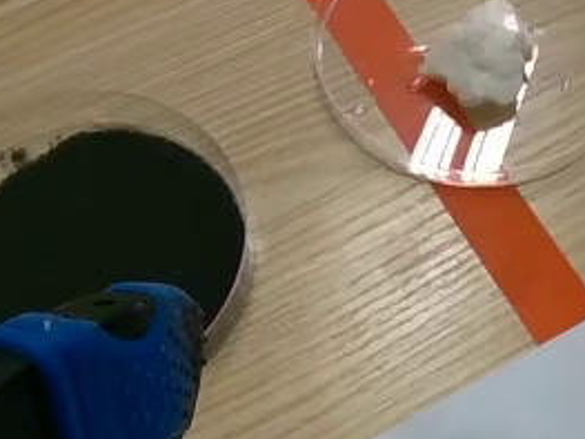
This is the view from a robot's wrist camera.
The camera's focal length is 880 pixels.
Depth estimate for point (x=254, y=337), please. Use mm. 223
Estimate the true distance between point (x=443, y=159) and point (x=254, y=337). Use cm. 7.1
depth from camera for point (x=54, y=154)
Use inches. 10.0
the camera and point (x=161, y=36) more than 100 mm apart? yes
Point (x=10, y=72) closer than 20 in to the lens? yes
